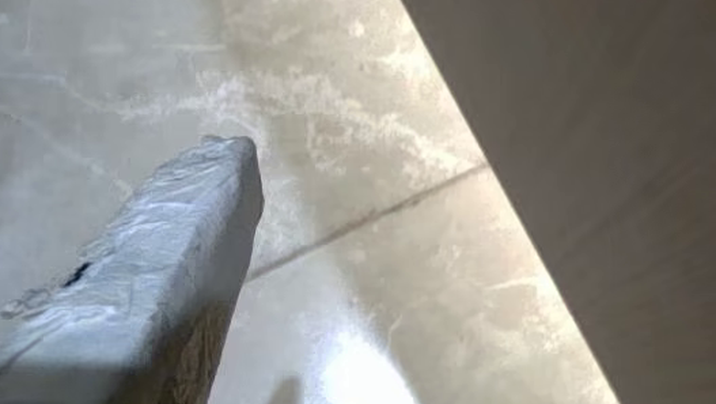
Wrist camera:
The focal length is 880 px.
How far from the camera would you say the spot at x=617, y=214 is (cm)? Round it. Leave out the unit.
25
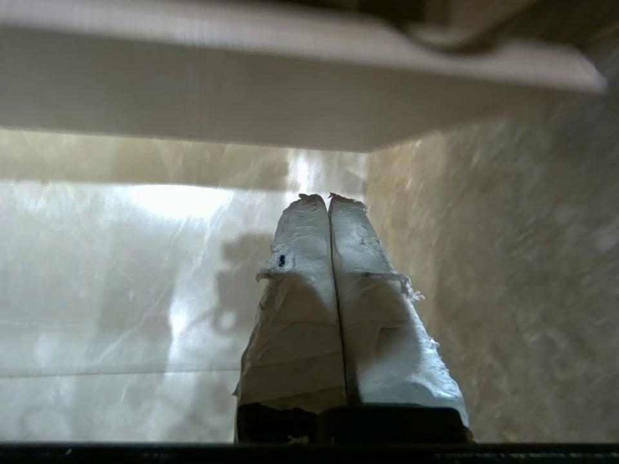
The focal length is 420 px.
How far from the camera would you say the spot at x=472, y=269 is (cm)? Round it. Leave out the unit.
35
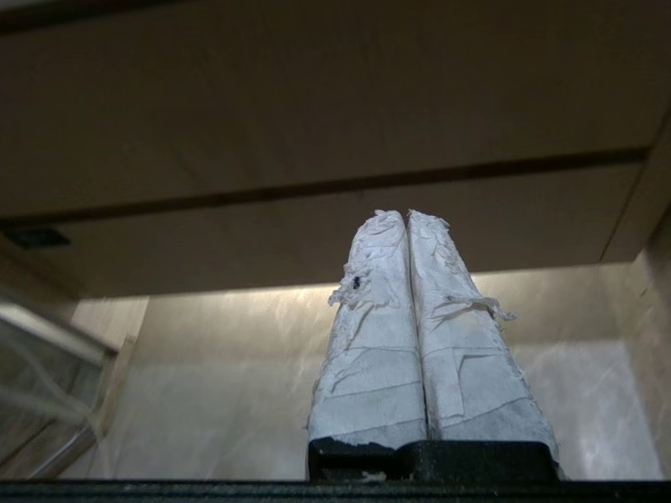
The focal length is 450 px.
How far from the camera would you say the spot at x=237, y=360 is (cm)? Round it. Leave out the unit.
107
